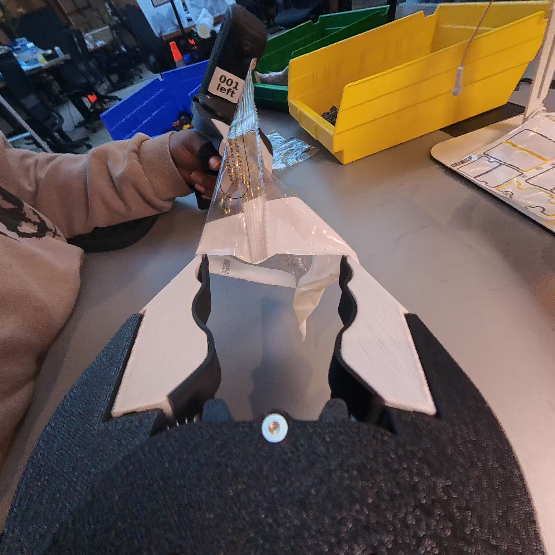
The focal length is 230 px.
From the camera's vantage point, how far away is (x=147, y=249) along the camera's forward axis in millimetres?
338

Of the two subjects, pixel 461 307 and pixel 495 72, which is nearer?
pixel 461 307

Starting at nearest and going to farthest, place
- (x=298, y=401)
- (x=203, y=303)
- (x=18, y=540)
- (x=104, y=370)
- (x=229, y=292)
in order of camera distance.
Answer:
(x=18, y=540) < (x=104, y=370) < (x=203, y=303) < (x=298, y=401) < (x=229, y=292)

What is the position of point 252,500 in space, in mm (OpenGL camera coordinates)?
(-5, -40, -42)

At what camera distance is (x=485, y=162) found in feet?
0.906

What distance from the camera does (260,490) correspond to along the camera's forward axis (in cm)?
4.3

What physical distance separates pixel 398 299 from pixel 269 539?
0.203 meters

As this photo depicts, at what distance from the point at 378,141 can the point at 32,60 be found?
5126mm

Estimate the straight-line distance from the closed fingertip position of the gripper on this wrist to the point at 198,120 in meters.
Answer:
0.190

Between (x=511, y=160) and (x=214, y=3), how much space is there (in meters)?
2.925

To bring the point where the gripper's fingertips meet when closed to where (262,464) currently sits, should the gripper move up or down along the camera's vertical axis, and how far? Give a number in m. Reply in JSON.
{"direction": "down", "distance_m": 0.051}

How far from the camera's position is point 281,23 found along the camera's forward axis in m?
2.810

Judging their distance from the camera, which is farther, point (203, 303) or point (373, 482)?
point (203, 303)

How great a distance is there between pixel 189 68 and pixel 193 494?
32.69 inches

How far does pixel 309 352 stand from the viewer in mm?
197

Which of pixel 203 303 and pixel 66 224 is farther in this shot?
pixel 66 224

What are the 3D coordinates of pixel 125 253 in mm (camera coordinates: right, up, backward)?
(-224, 36, -344)

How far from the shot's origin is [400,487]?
0.043 m

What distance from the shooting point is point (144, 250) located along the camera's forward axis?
0.338 meters

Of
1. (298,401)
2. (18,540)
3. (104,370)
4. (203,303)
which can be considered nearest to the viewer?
(18,540)

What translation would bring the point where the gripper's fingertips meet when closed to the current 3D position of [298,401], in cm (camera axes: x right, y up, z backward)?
(1.6, -10.8, -2.4)

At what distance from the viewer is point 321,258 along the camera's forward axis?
138 millimetres

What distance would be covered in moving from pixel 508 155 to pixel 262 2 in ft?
22.122

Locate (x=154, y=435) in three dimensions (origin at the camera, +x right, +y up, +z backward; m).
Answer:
(-0.029, -0.037, -0.054)

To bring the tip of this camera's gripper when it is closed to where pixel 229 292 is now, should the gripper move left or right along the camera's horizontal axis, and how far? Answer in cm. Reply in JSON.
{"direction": "left", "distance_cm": 5.2}

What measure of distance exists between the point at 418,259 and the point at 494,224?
86mm

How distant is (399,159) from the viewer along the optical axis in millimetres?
333
